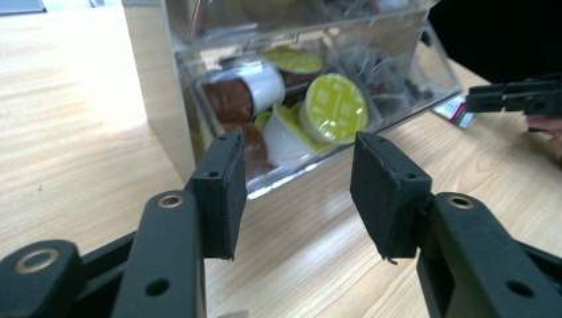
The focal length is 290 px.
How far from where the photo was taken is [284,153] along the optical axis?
0.20 m

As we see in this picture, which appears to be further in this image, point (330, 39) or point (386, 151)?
point (330, 39)

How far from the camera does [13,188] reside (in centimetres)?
22.1

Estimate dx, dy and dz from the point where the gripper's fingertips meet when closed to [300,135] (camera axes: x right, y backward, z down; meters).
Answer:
(0.008, -0.090, -0.011)

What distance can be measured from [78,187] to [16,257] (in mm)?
209

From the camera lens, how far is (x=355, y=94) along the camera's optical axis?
22.4 cm

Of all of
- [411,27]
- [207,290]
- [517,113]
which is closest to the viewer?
[207,290]

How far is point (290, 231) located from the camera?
0.24m

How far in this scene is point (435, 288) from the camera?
0.224ft

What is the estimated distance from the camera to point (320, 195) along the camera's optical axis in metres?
0.27

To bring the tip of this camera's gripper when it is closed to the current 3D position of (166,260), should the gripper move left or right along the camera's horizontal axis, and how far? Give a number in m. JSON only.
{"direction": "left", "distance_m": 0.027}

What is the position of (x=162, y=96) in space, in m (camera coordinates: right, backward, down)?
(-0.087, -0.211, -0.047)

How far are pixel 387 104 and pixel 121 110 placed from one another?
0.26m

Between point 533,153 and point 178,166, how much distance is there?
0.45m

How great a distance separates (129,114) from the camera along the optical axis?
293 millimetres

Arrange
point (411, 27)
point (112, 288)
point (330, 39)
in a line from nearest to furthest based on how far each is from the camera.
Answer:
point (112, 288) < point (330, 39) < point (411, 27)

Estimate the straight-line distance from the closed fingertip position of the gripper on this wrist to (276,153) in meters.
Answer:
0.09

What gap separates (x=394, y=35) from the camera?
0.950 ft

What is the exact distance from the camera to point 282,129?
196mm

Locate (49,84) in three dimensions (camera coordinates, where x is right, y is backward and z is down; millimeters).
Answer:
(-244, -301, -79)

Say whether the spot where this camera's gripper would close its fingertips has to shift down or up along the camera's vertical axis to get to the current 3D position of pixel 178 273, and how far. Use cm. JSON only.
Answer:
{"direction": "down", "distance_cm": 2.5}

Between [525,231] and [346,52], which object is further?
[525,231]

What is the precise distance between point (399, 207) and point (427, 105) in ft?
0.75

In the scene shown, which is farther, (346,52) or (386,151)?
(346,52)

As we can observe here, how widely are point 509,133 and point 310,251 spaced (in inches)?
14.22

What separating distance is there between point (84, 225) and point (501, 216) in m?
0.39

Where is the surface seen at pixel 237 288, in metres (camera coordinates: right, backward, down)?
(-0.031, -0.206, 0.092)
